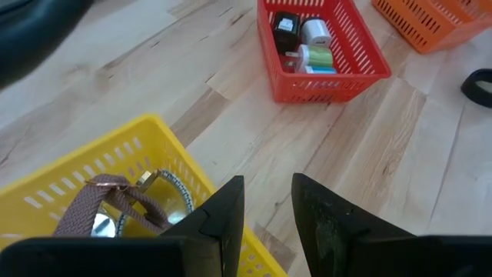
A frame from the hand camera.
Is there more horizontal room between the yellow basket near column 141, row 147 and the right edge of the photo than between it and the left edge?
yes
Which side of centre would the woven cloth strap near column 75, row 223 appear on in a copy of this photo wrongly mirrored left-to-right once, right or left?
right
